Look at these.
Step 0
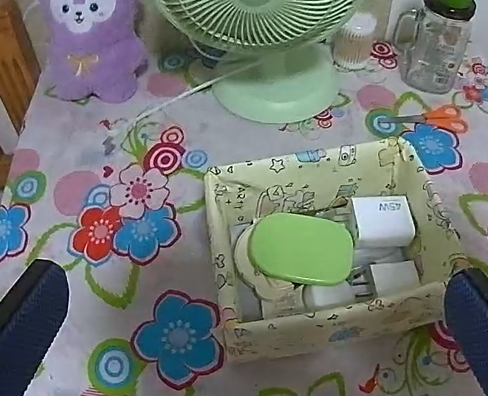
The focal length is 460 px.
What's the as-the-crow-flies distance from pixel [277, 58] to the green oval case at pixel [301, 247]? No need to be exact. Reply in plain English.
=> Roughly 28 centimetres in a straight line.
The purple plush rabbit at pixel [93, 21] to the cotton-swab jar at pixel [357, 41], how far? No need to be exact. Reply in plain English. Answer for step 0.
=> Around 36 centimetres.
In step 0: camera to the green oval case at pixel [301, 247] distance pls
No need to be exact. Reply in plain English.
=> 40 centimetres, roughly.
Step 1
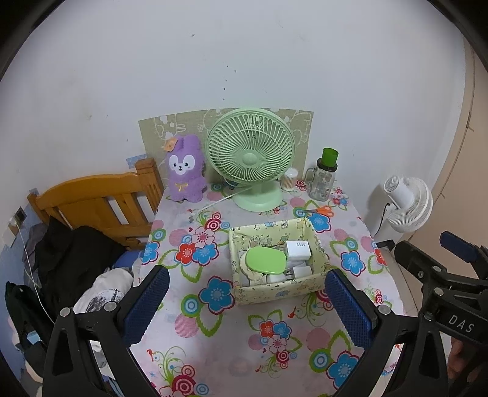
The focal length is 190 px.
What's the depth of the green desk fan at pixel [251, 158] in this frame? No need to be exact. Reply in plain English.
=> Close to 42 centimetres.
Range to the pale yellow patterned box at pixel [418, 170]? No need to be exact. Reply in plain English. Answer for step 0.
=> Roughly 39 centimetres.
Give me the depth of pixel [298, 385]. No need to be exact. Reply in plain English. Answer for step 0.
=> Maybe 38 centimetres.
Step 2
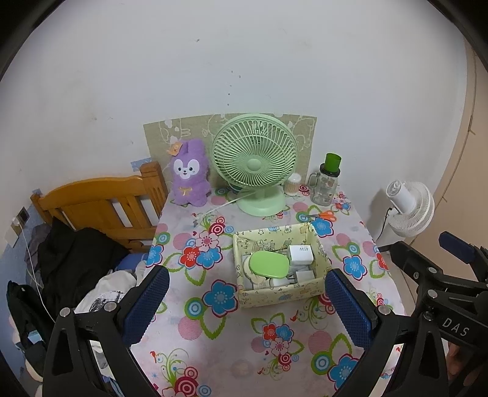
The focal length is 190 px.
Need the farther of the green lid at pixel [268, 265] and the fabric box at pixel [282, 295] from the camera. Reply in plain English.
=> It's the green lid.
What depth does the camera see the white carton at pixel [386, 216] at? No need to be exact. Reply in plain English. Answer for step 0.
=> 40 centimetres.
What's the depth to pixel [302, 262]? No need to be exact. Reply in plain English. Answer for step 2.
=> About 42 centimetres from the camera.
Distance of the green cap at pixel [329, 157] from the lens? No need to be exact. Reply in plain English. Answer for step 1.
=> It's roughly 52 centimetres from the lens.
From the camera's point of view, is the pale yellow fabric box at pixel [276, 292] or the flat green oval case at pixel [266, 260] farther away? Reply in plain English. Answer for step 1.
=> Looks like the flat green oval case.
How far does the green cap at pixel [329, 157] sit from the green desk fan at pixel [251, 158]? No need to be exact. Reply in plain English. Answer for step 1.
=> Somewhere around 28 centimetres.
